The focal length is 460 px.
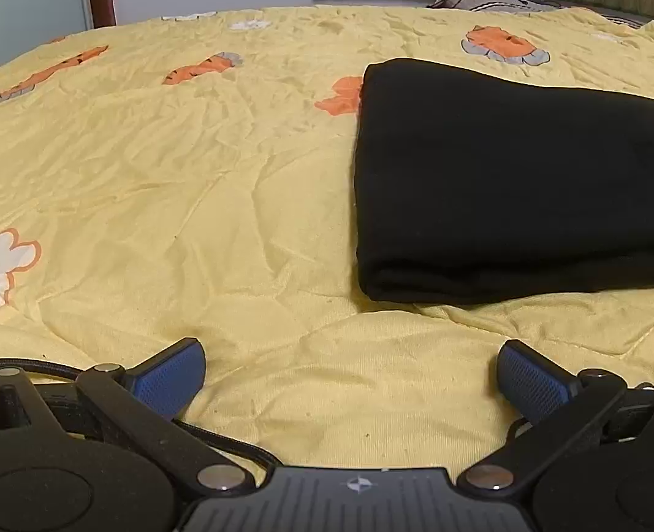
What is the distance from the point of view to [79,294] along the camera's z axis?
0.173 meters

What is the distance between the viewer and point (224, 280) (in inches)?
7.12

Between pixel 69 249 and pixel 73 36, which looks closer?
pixel 69 249

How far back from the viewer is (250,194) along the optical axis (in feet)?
0.754

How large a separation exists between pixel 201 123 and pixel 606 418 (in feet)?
0.981

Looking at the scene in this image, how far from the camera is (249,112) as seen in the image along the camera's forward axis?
31.4 centimetres

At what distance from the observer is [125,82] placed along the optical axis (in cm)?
39.9

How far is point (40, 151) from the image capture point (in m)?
0.289

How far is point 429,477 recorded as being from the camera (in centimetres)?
6.3

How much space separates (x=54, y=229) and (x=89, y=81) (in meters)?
0.291

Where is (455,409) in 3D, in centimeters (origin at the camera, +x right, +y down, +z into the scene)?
(3.9, 4.5, 13.3)

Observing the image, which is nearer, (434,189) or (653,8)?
(434,189)

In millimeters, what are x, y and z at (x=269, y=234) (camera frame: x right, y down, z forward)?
(-26, -14, 203)

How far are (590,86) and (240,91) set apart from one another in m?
0.329

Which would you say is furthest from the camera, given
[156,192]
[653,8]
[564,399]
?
[653,8]

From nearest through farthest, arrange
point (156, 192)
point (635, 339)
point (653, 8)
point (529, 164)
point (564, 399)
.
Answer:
point (564, 399), point (635, 339), point (529, 164), point (156, 192), point (653, 8)

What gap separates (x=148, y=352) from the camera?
151mm

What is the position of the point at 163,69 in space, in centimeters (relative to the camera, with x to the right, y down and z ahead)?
(-17.5, -20.2, 42.7)

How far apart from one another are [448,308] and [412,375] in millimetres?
33

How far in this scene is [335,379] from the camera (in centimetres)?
14.4

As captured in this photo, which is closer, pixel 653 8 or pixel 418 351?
pixel 418 351

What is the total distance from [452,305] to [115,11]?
1641mm

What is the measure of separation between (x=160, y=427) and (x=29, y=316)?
0.417 ft
